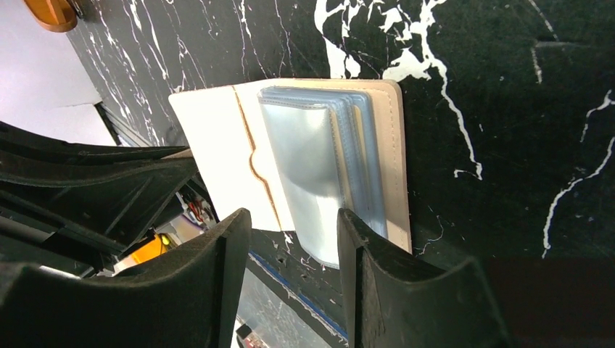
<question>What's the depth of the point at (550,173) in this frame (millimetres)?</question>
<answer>94 mm</answer>
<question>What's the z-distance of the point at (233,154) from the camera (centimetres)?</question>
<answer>20.2 cm</answer>
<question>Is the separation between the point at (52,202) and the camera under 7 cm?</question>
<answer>no</answer>
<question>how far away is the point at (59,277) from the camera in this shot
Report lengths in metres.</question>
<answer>0.038 m</answer>
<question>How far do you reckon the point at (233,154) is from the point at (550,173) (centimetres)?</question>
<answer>16.3 cm</answer>
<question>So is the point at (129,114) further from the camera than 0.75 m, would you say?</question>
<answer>no</answer>
